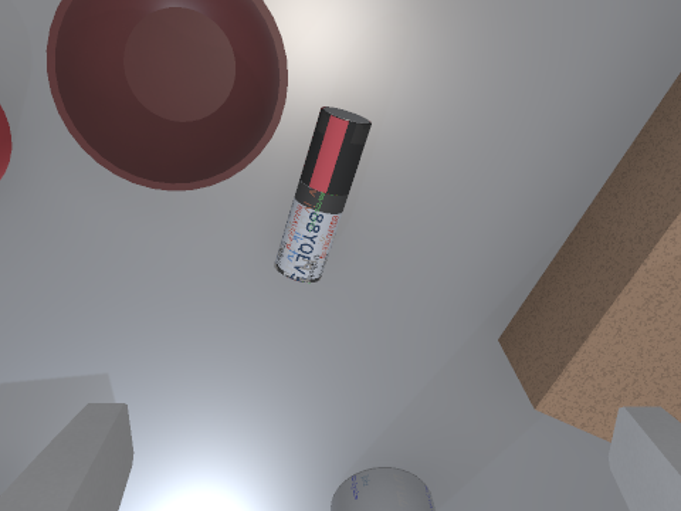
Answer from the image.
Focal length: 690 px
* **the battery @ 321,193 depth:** 27.1 centimeters
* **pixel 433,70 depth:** 27.6 centimeters
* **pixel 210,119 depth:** 27.3 centimeters
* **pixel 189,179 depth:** 25.9 centimeters
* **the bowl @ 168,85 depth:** 26.8 centimeters
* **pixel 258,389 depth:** 33.0 centimeters
